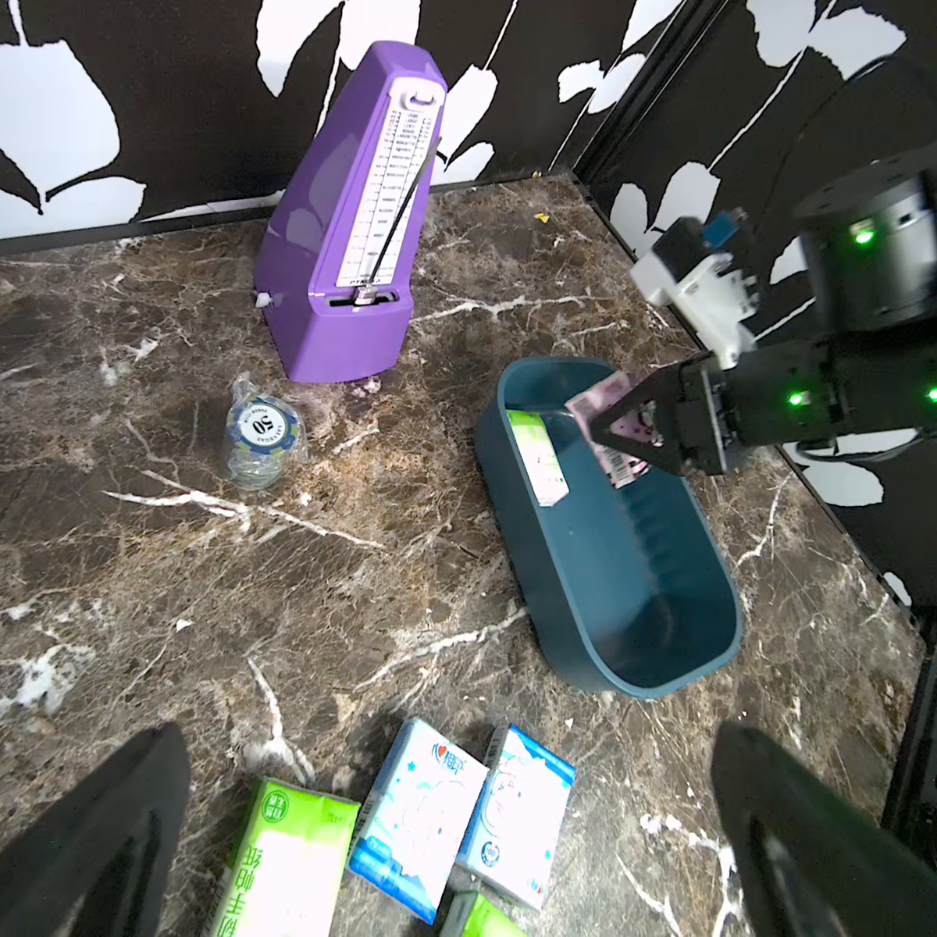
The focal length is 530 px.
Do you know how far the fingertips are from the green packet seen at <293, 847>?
That's about 8.5 in.
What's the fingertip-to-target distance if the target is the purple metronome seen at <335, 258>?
Approximately 12.1 in.
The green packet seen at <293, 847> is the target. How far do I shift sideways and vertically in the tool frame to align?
It's 3.1 in left and 7.2 in down in the gripper's frame.
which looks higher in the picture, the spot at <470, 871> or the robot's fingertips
In the picture, the robot's fingertips appear higher than the spot at <470, 871>.
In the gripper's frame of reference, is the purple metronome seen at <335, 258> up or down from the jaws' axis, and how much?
Move the gripper 1.6 in up.
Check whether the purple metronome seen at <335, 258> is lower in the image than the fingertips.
No.
